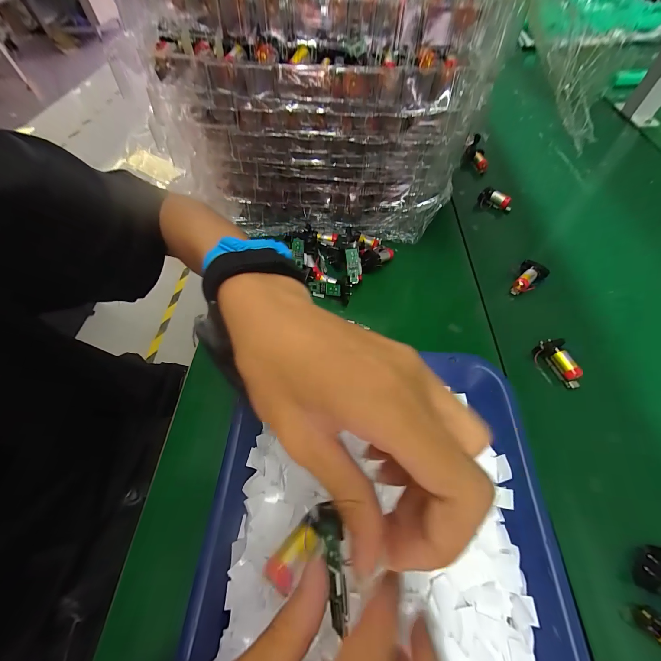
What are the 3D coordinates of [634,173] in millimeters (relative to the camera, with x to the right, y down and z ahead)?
(651, -336, 622)

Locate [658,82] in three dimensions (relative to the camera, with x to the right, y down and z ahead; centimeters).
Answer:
(62.8, -47.6, 55.7)

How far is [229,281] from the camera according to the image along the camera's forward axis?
0.535ft

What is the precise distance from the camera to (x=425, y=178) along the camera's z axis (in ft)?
1.11

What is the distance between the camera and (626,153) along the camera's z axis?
2.010ft

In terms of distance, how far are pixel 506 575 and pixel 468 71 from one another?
15.18 inches

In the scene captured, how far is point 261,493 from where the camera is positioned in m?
0.24

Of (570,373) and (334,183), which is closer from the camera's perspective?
(570,373)

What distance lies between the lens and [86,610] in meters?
0.27

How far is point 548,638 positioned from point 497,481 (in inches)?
3.63

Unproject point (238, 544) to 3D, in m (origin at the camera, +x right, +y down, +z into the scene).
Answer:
(-0.068, 0.158, 0.215)

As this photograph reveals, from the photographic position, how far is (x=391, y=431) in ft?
0.30

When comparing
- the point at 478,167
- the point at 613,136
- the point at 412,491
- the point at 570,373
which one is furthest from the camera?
the point at 613,136

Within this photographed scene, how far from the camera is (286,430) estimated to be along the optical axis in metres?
0.13

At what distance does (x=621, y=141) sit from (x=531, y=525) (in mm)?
805

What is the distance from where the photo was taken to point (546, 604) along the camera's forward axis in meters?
0.20

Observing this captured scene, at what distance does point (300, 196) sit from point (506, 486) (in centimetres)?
38.1

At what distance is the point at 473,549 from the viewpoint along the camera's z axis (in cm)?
22.1

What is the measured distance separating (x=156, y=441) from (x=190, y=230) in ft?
0.78

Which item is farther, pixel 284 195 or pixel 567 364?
pixel 284 195

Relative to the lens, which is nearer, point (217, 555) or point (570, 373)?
point (217, 555)

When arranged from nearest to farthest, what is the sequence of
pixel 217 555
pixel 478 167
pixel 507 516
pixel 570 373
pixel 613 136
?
pixel 217 555 → pixel 507 516 → pixel 570 373 → pixel 478 167 → pixel 613 136

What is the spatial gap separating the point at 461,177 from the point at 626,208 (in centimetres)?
43.3
